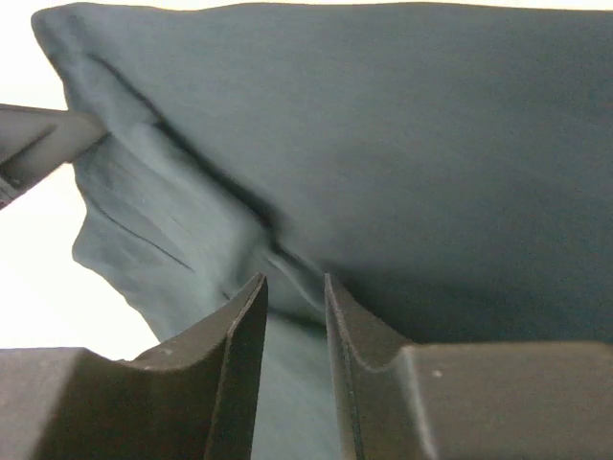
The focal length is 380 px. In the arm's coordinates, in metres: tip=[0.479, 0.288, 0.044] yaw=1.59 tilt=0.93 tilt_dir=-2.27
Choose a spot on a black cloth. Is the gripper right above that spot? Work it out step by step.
Black cloth: pixel (409, 150)
Spot straight below the gripper: (317, 272)
Error right in the picture: about 0.038 m
Error up in the picture: about 0.052 m
Picture right, in the arm's axes = (cos(yaw), sin(yaw)) = (cos(1.59), sin(1.59)) = (-0.019, 1.000)
Picture up, in the arm's axes = (-sin(yaw), cos(yaw)) = (-1.000, -0.019)
Move = error right * picture right + error up * picture up = 0.038 * (-0.019, 1.000) + 0.052 * (-1.000, -0.019) = (-0.053, 0.037) m
New position = tip + move = (0.479, 0.288) + (-0.053, 0.037) = (0.426, 0.325) m
Distance to move = sqrt((-0.053)^2 + 0.037^2) = 0.065 m
Lined up (within 0.02 m)? 0.065 >= 0.02, so no
